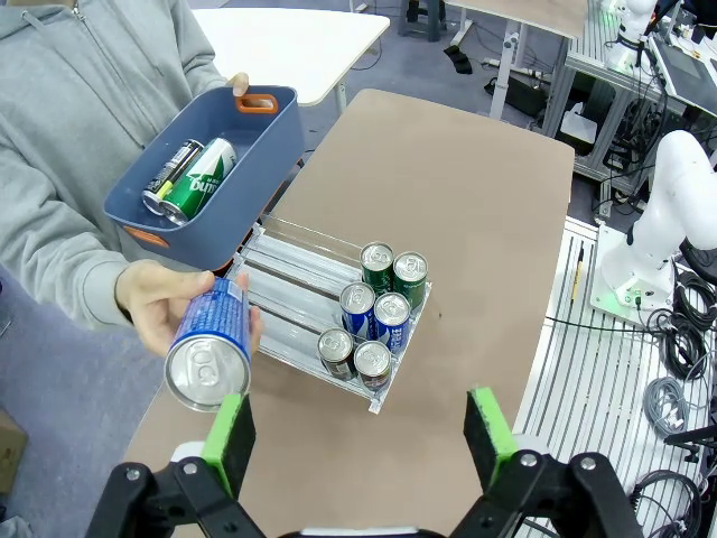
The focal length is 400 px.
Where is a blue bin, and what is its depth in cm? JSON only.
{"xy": [264, 137], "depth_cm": 48.7}
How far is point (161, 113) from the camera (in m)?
0.568
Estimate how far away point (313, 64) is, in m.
1.141
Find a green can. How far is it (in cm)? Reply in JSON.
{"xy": [205, 174], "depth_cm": 51.1}
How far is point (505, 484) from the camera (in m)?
0.087
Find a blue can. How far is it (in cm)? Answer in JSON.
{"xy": [356, 297], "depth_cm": 57.8}
